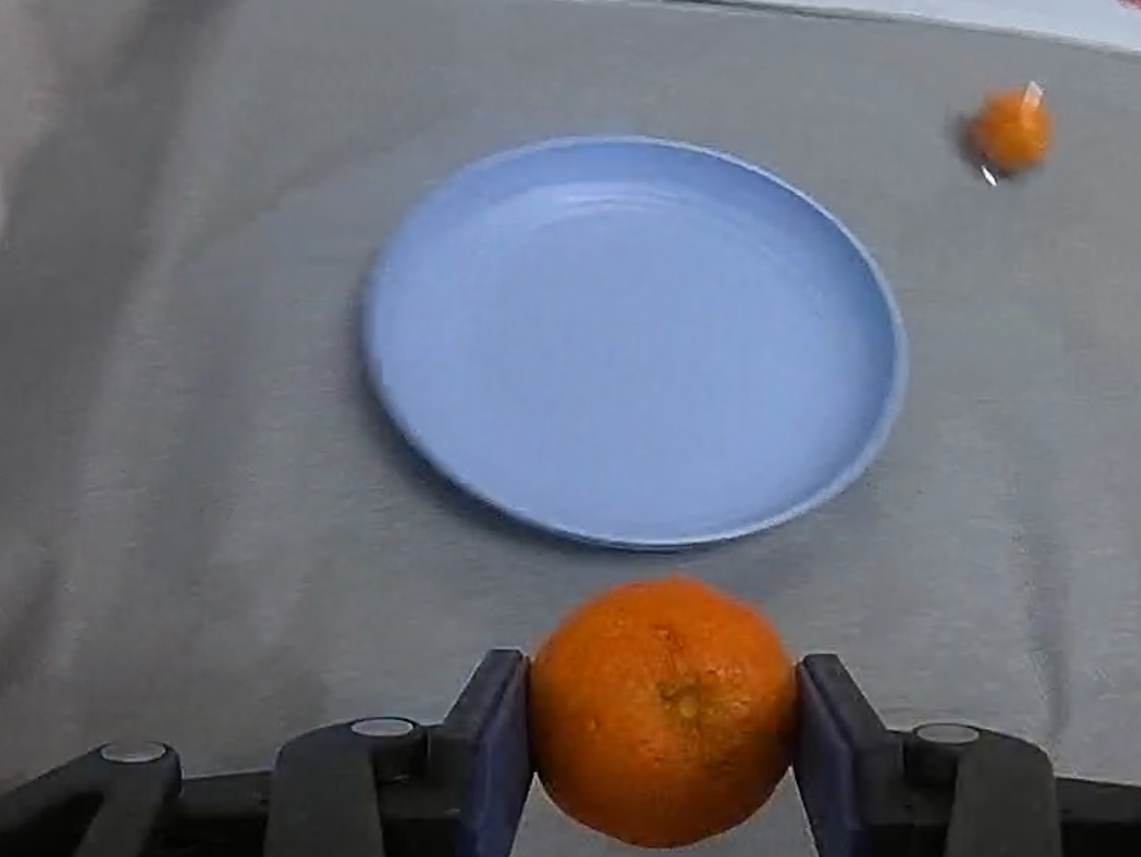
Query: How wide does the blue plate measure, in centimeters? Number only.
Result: 19.4
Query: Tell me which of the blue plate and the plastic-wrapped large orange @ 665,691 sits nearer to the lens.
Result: plastic-wrapped large orange
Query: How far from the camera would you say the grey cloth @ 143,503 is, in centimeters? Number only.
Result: 36.1
